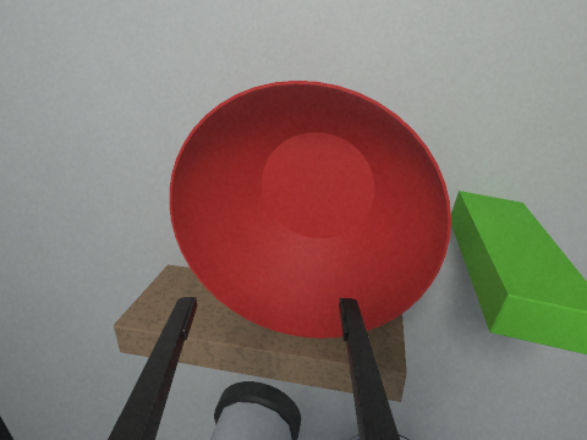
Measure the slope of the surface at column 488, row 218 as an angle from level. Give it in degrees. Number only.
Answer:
90
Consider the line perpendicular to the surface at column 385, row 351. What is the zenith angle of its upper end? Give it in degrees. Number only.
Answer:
90
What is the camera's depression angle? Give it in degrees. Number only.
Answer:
61
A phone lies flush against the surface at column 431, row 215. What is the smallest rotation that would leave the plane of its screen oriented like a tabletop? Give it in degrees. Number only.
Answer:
65
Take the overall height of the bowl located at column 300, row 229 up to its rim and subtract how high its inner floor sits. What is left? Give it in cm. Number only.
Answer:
6.4
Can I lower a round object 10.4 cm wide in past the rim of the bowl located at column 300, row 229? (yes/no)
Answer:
Yes
